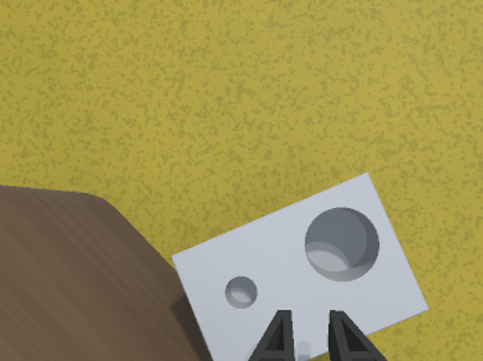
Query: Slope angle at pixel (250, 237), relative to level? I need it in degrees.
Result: 0°
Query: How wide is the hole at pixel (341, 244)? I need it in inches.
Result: 1 inch
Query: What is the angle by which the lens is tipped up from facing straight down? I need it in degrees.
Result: 9°
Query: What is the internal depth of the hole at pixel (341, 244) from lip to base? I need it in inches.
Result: 1 inch
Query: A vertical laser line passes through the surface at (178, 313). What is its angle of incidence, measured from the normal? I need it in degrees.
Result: 90°
